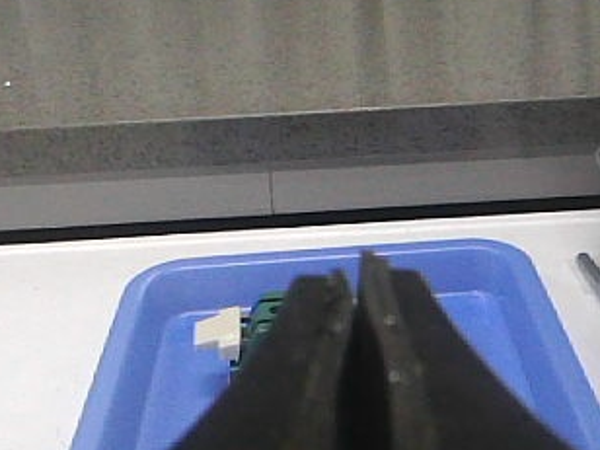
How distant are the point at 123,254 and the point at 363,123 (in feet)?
0.674

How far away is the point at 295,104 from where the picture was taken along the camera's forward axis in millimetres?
731

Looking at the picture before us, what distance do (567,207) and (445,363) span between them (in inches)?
27.16

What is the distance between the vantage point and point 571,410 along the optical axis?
1.605ft

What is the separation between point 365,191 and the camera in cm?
75.3

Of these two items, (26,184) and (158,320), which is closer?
(158,320)

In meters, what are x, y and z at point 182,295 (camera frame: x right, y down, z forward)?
(-0.077, 0.045, 0.646)

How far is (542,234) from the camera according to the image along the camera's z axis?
2.337 ft

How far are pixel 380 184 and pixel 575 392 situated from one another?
0.943ft

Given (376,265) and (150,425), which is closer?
(376,265)

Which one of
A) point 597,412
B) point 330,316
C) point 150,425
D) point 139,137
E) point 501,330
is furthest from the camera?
point 139,137

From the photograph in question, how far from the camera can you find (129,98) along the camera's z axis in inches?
30.34

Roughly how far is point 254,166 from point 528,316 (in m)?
0.260

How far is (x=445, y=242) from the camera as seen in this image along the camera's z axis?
2.131ft

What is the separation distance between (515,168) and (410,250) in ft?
0.473

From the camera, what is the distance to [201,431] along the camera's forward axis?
0.083m

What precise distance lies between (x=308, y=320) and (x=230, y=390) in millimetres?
17

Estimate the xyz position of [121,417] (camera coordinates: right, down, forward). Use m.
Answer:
(-0.095, 0.102, 0.538)

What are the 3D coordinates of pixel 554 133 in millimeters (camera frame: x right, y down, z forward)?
(194, -69, 718)

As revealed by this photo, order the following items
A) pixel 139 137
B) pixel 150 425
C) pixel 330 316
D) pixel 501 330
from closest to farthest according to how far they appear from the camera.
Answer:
pixel 330 316 → pixel 150 425 → pixel 501 330 → pixel 139 137

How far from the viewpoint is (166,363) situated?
1.982ft

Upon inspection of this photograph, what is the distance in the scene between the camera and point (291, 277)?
64.8 cm

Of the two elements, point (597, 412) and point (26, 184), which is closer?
point (597, 412)
